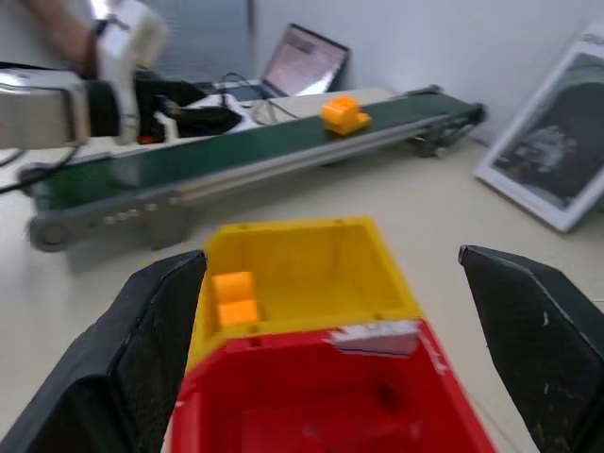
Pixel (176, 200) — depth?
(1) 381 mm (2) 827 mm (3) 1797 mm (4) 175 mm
1
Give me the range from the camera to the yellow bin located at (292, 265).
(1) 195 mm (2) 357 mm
2
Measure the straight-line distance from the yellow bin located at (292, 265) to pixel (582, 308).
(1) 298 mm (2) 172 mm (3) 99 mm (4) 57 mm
1
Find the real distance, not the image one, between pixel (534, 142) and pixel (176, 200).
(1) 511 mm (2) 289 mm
1
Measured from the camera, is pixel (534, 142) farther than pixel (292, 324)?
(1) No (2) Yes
2
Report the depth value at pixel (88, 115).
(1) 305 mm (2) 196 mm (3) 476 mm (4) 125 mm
1
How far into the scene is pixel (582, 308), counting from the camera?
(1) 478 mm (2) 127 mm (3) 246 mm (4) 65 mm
4
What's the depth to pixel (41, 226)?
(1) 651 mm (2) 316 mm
2
